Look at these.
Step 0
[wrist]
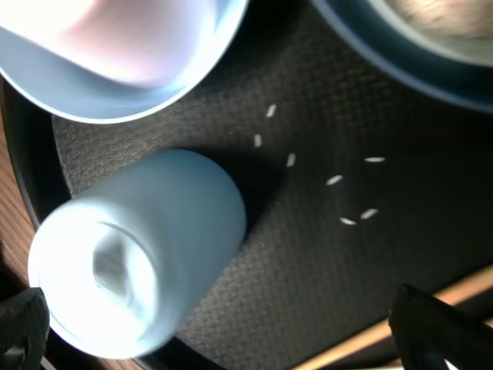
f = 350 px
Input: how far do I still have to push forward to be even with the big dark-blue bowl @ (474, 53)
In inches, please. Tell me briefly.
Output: About 3.2 inches.
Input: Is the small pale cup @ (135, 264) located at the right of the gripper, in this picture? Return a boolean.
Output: False
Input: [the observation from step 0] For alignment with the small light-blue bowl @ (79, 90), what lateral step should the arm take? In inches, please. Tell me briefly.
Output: It comes to 2.4 inches left.
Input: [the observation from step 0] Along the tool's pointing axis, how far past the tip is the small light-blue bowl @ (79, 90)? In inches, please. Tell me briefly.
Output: I'd say 3.4 inches.
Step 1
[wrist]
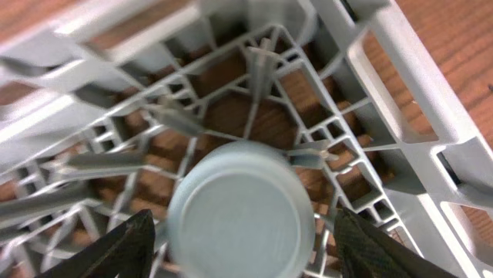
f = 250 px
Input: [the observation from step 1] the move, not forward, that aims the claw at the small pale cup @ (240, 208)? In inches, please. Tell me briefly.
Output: It needs 0.0 inches left and 0.4 inches up.
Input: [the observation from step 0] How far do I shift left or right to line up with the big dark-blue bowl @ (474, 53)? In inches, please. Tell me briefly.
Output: Roughly 4.2 inches right for the big dark-blue bowl @ (474, 53).
